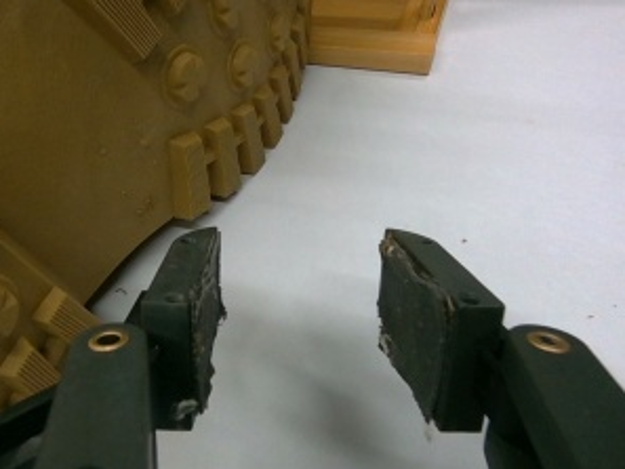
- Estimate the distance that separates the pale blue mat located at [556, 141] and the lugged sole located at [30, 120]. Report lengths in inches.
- 7.1 inches
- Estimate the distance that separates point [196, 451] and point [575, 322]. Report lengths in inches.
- 4.3 inches
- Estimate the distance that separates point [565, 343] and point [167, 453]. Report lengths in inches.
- 3.7 inches
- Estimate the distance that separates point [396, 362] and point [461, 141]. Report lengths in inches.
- 4.7 inches
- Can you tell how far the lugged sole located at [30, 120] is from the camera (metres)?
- 0.093 metres
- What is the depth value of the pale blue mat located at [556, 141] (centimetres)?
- 18.5 centimetres
